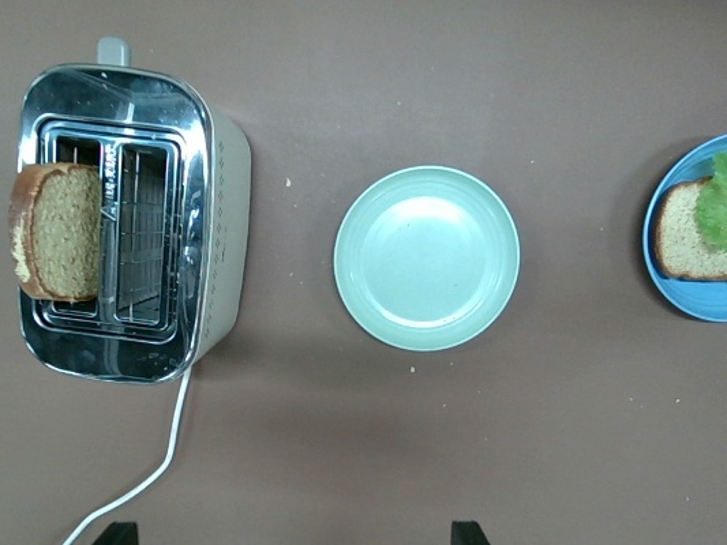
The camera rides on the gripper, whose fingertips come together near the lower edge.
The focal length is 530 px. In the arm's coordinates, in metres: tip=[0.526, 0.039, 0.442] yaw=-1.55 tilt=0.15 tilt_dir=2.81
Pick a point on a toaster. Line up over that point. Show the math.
Toaster: at (212, 203)
Where the gripper would land: (341, 300)
Gap right in the picture ~ -0.095 m
Gap up in the picture ~ 0.105 m
Picture right, in the arm's axes = (cos(yaw), sin(yaw)) = (cos(-1.55), sin(-1.55)) = (0.021, -1.000)
Picture up, in the arm's axes = (-sin(yaw), cos(yaw)) = (1.000, 0.021)
Move = gap right * picture right + gap up * picture up = -0.095 * (0.021, -1.000) + 0.105 * (1.000, 0.021) = (0.103, 0.097) m
Target = tip + move = (0.526, 0.039) + (0.103, 0.097) = (0.629, 0.136) m
Length of the move = sqrt(0.103**2 + 0.097**2) = 0.141 m
Lined up to begin with (within 0.02 m)? 0.141 >= 0.02, so no
